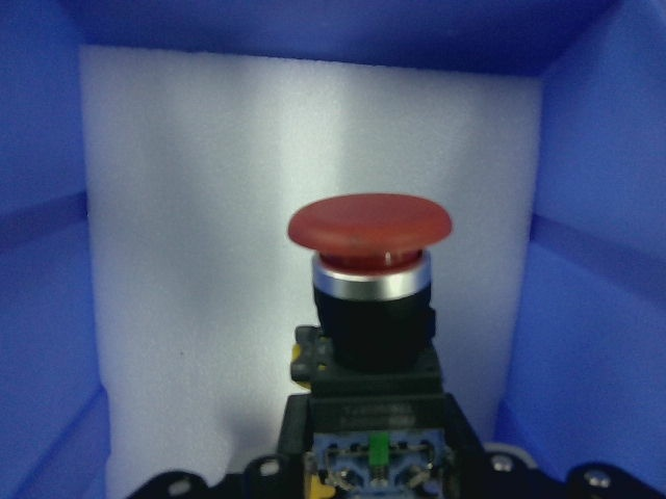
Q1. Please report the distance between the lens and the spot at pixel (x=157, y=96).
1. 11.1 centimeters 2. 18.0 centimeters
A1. 2. 18.0 centimeters

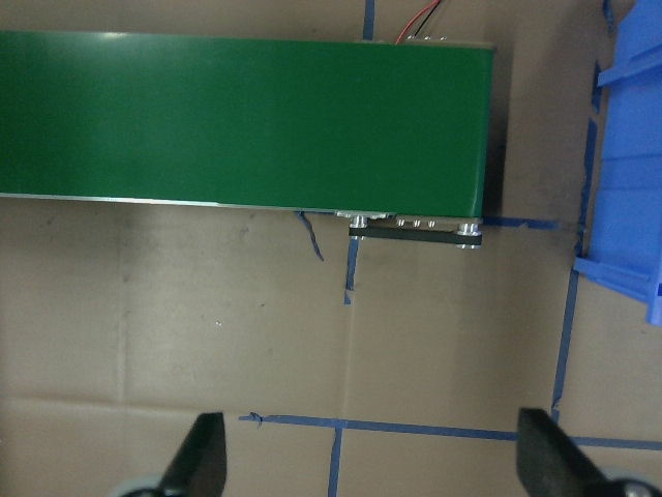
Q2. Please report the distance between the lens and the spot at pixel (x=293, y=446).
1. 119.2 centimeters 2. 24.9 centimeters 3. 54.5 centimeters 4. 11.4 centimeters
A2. 3. 54.5 centimeters

